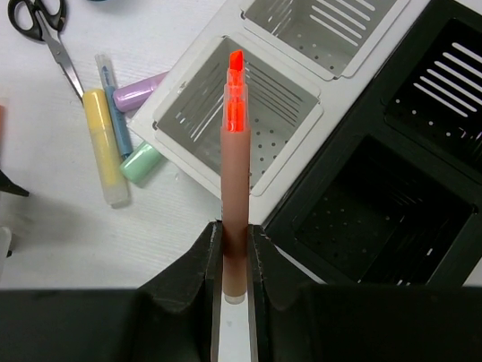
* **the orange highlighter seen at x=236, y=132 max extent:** 9.7 cm
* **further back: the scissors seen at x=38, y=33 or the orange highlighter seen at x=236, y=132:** the scissors
